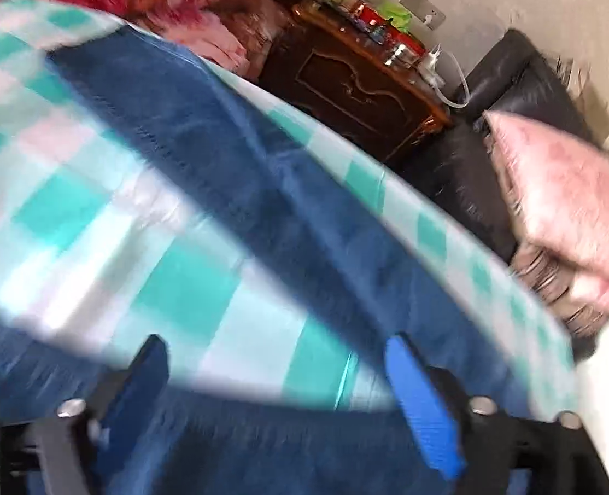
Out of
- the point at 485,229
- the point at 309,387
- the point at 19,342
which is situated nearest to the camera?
the point at 19,342

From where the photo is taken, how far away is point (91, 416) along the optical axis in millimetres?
64

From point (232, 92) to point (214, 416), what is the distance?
0.332 m

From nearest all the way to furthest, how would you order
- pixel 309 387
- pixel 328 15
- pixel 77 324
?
1. pixel 77 324
2. pixel 309 387
3. pixel 328 15

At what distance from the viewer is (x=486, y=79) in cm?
92.7

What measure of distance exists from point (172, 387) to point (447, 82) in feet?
4.038

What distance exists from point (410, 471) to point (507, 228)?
63.2cm

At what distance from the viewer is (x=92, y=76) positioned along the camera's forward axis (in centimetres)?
26.5

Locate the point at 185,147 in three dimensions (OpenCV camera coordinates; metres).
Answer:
(-0.106, -0.090, 0.281)

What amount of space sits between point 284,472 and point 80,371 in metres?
0.141

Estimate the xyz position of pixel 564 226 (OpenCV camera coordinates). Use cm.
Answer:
(59.5, -5.0, 60.3)

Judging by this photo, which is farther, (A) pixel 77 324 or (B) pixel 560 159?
(B) pixel 560 159

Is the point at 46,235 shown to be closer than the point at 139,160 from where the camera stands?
Yes

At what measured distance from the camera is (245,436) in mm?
184

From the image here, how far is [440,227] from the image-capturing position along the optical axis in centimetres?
45.4

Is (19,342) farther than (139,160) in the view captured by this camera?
No

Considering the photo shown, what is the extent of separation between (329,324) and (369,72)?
82.9 centimetres

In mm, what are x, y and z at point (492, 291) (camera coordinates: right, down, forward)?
(287, 66, 457)

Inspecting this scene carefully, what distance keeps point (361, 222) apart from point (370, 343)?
0.127m

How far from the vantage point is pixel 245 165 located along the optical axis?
30.4 centimetres

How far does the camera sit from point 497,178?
0.786 meters

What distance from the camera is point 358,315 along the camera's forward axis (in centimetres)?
27.9

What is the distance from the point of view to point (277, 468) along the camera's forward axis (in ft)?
0.598
